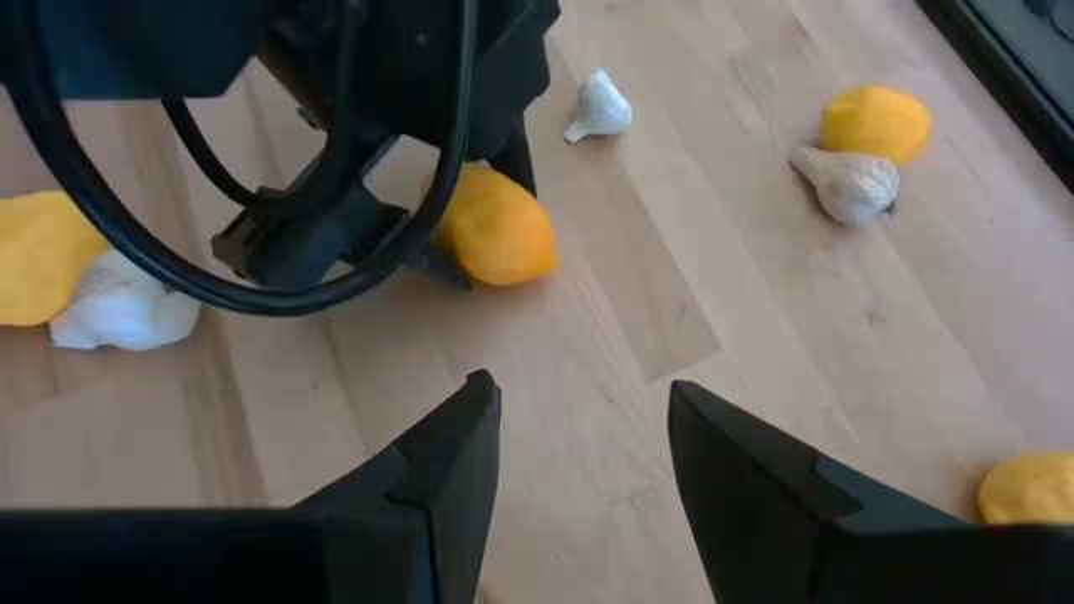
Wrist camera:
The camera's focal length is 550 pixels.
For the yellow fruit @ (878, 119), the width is 4.0 centimeters.
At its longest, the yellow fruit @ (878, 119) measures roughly 6.0 centimeters.
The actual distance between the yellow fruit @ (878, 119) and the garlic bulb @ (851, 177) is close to 4.1 centimeters.
